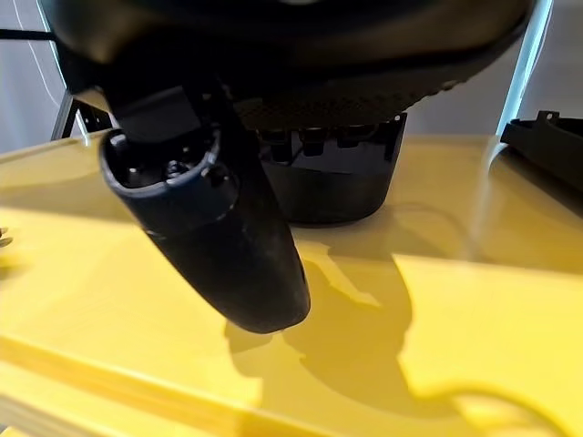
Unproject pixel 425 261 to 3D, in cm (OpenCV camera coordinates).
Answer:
(7.2, 1.8, 14.8)

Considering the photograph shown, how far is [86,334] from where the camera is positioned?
4.55 inches

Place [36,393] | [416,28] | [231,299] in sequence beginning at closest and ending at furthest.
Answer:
[416,28] < [231,299] < [36,393]

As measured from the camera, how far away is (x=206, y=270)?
6.0cm

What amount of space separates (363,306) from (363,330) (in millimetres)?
13

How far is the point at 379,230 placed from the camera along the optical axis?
17.5 centimetres

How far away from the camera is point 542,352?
3.98 inches

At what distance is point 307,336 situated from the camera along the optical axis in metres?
0.111

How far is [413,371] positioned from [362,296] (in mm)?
37

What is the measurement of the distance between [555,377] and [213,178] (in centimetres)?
12.6

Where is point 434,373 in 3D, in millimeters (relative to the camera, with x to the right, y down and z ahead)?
(51, 52, 99)

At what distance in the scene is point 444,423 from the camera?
85mm

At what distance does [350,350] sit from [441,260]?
0.079m

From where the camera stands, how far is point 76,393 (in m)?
0.093

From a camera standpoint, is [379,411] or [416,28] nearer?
[416,28]

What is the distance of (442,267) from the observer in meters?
0.144

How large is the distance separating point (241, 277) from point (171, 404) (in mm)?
60

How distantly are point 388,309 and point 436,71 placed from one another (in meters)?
0.097

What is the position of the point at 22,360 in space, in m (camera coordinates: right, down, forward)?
(-0.105, 0.052, 0.106)

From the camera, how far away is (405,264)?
0.480 ft

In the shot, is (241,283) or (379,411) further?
(379,411)

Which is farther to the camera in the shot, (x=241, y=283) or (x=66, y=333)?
(x=66, y=333)

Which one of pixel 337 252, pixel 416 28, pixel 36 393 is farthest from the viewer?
pixel 337 252
